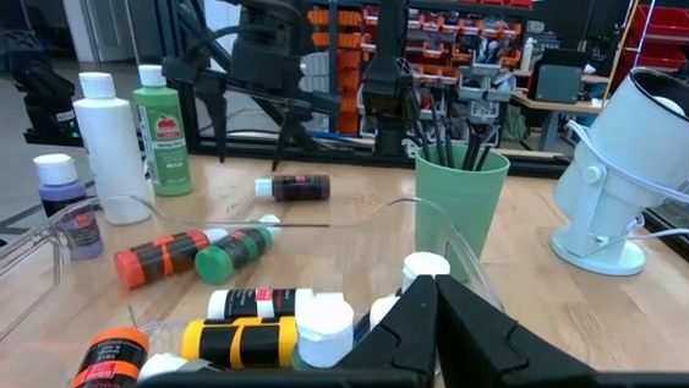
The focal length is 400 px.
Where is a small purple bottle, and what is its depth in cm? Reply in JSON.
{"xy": [61, 189], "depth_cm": 35.6}
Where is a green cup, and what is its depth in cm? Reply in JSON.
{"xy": [463, 191], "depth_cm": 33.5}
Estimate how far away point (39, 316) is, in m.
0.313
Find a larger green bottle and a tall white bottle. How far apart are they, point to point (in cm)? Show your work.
Larger green bottle: pixel (156, 98), depth ≈ 47.4 cm
Tall white bottle: pixel (104, 116), depth ≈ 40.2 cm
Gap across the image ≈ 4.2 cm
Depth gap = 47.4 − 40.2 = 7.2 cm
Distance = √(gap across the image² + depth gap²) = √(4.2² + 7.2²) = 8.3 cm
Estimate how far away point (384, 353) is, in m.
0.064
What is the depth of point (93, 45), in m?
4.366
